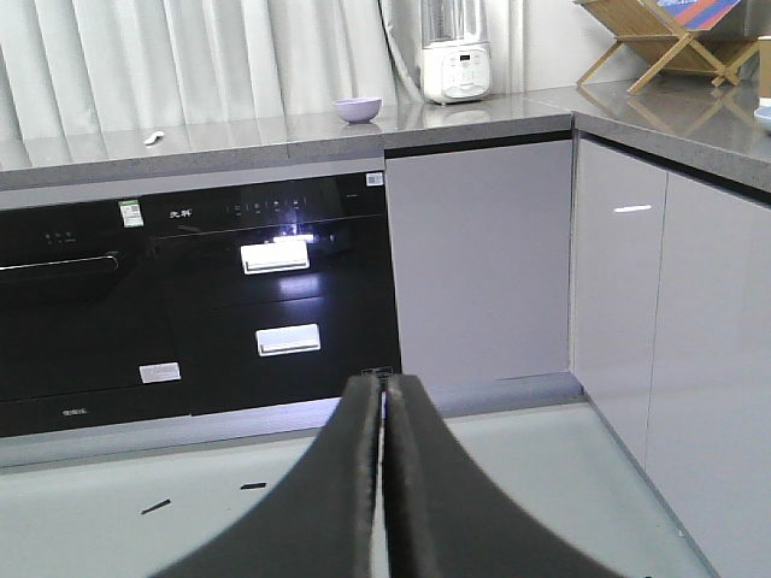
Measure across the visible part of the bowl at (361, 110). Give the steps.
Physical span ≈ 11.5 cm
Edges: (335, 110), (378, 110)
Apparent span = 378 − 335 = 43 px
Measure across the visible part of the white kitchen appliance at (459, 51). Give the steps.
Physical span ≈ 20.9 cm
Edges: (422, 51), (489, 51)
Apparent span = 489 − 422 = 67 px
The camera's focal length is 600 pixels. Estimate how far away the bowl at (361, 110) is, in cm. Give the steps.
Distance from the camera = focal length × physical span ÷ apparent span = 600 × 11.5 ÷ 43 = 160.5 cm
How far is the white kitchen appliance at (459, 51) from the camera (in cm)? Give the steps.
Distance from the camera = focal length × physical span ÷ apparent span = 600 × 20.9 ÷ 67 = 187.2 cm
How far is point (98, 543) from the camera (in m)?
1.394
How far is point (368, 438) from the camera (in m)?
0.092
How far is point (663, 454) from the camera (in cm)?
118.6
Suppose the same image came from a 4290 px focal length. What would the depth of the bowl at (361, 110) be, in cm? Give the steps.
Distance from the camera = focal length × physical span ÷ apparent span = 4290 × 11.5 ÷ 43 = 1147.3 cm
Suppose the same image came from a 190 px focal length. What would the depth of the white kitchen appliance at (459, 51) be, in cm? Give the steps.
Distance from the camera = focal length × physical span ÷ apparent span = 190 × 20.9 ÷ 67 = 59.3 cm
